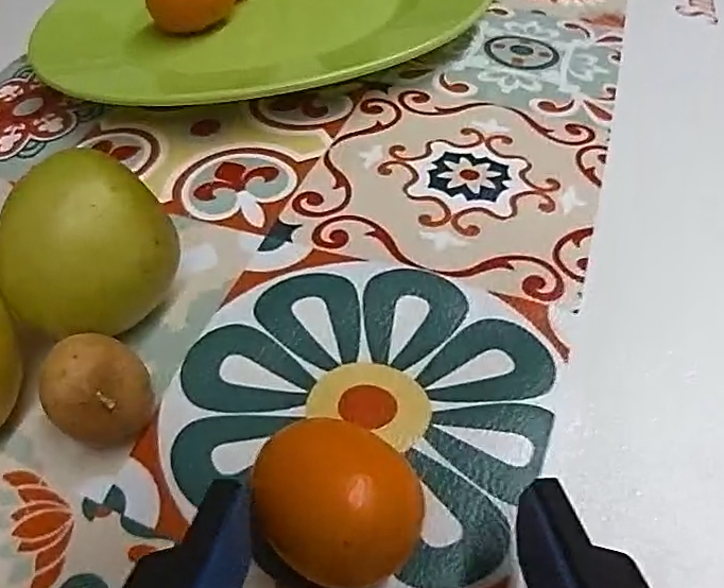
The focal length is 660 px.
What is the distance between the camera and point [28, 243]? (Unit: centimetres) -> about 14 cm
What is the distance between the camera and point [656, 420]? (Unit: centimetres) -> about 15 cm
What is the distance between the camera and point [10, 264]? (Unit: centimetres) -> about 14 cm
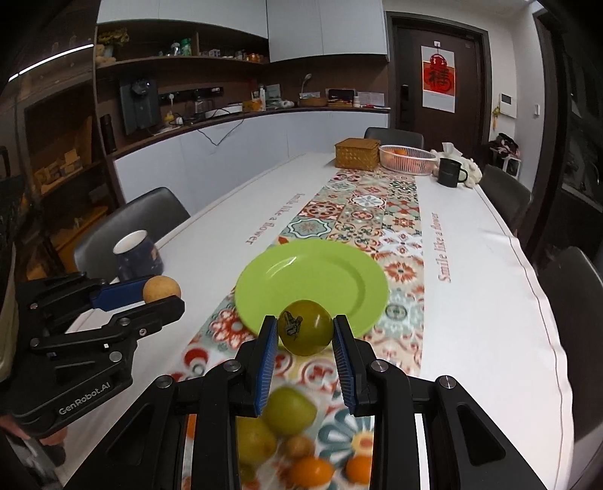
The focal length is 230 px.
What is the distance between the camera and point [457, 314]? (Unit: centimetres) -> about 28 cm
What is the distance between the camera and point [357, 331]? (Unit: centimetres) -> about 26 cm
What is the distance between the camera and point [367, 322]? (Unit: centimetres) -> about 27 cm
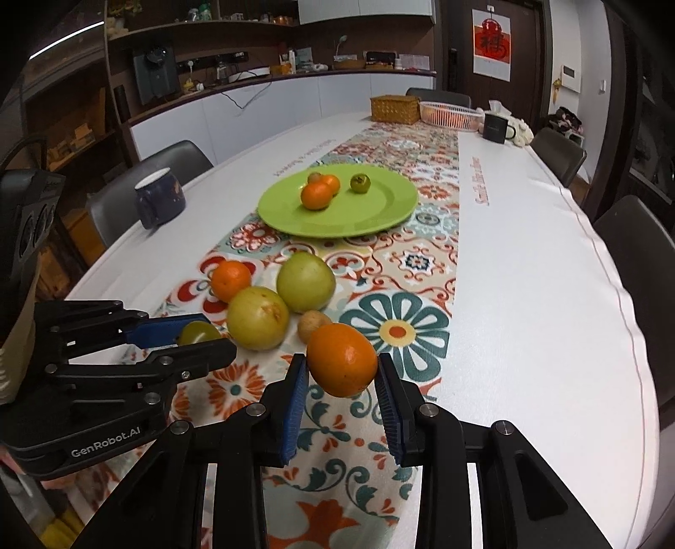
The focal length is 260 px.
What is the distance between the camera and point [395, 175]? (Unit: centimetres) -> about 37 cm
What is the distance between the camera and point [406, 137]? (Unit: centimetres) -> about 62 cm
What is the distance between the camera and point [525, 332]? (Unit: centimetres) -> about 19 cm
